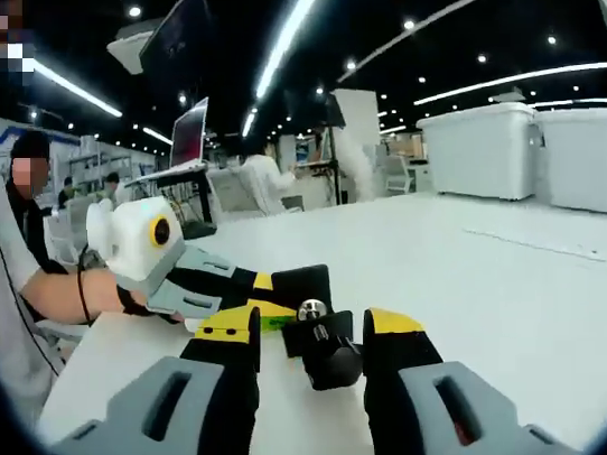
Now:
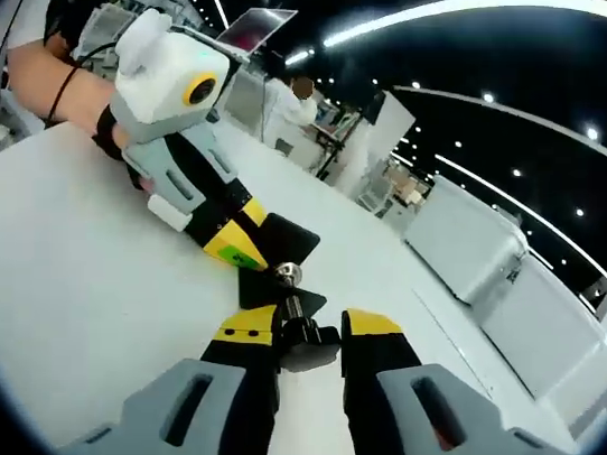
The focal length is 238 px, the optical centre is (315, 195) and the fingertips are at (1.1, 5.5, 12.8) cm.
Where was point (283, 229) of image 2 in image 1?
[291, 278]
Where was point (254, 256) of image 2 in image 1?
[284, 312]
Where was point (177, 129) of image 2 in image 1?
[172, 265]
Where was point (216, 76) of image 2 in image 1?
[163, 215]
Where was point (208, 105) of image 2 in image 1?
[178, 235]
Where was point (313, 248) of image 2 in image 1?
[327, 275]
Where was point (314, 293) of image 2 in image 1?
[339, 312]
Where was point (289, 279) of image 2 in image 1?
[313, 314]
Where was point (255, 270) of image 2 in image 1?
[293, 322]
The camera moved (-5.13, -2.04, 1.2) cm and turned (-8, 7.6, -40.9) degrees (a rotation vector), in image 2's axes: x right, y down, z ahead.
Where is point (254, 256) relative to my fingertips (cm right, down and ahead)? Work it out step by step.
In image 1: (284, 312)
Lens distortion: too large to triangulate
Depth ≈ 16.4 cm
Right of the camera ≈ -4.4 cm
Down from the camera ≈ 4.4 cm
From the fingertips = (right, down, depth) − fingertips = (-4.4, 4.4, 16.4) − (1.1, 5.5, 12.8) = (-5.5, -1.1, 3.6) cm
Between the fingers? no
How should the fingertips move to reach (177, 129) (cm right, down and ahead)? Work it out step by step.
In image 1: (172, 265)
Lens distortion: too large to triangulate
Depth ≈ 14.8 cm
Right of the camera ≈ -10.1 cm
Down from the camera ≈ -4.8 cm
From the fingertips = (right, down, depth) − fingertips = (-10.1, -4.8, 14.8) − (1.1, 5.5, 12.8) = (-11.2, -10.3, 2.0) cm
Between the fingers? no
